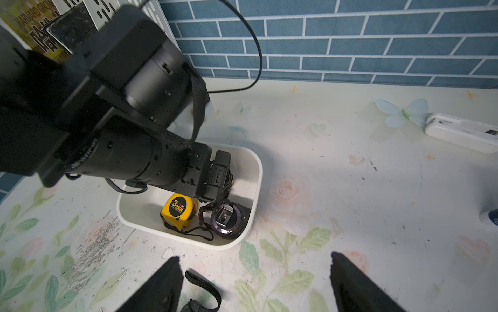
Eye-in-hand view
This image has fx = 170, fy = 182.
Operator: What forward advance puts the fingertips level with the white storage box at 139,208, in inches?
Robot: ~7.8 in
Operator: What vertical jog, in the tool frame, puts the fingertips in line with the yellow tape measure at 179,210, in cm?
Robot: down 13.0 cm
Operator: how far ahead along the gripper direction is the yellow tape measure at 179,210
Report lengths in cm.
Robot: ~18.6 cm
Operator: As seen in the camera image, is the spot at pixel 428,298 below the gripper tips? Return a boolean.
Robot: true
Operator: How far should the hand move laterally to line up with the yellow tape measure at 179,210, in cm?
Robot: left 13.5 cm
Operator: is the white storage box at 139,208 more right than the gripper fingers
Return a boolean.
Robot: false
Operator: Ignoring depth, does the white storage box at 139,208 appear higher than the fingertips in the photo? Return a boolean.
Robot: true
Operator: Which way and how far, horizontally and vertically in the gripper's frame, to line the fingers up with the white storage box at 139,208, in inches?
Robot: left 8.6 in, down 5.4 in
